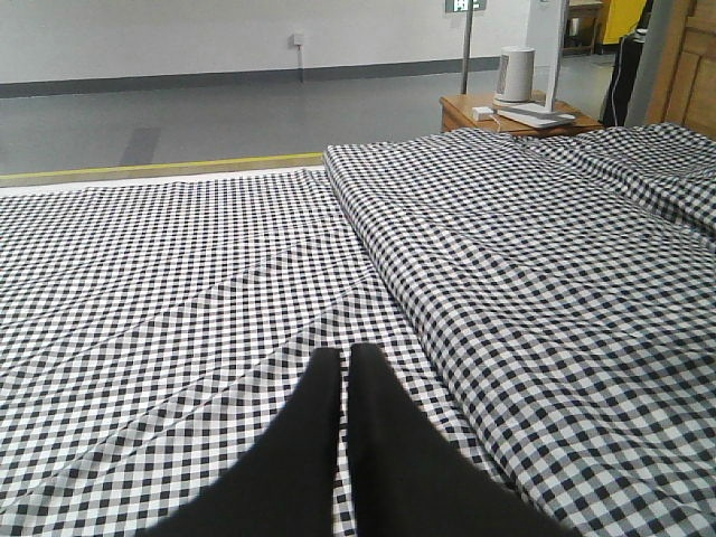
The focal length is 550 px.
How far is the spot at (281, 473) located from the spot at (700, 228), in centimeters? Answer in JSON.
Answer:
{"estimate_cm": 115.5}
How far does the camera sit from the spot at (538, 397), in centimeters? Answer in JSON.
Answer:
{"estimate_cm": 60.1}
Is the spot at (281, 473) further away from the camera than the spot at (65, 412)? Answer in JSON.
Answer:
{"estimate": false}
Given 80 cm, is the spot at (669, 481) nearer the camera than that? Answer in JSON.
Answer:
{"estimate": true}
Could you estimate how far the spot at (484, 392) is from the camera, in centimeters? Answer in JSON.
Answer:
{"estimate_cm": 64.3}
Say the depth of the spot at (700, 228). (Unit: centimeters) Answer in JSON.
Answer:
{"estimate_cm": 102.3}
